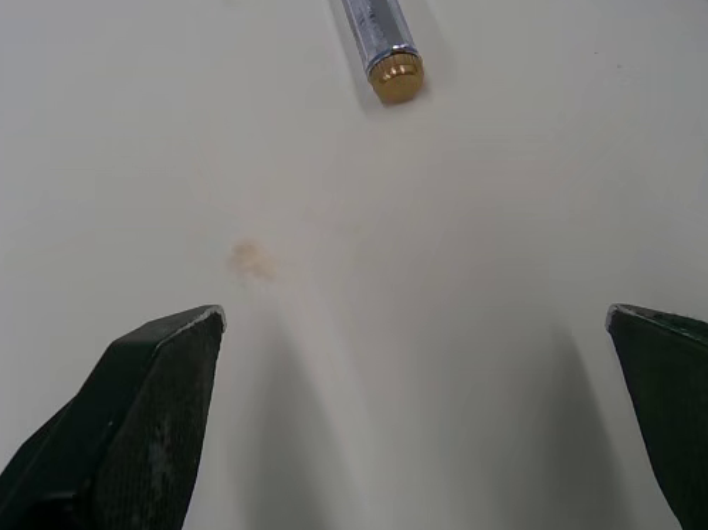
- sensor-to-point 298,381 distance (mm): 129
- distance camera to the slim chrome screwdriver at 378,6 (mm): 147
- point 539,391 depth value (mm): 116
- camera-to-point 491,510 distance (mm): 111
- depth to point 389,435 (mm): 120
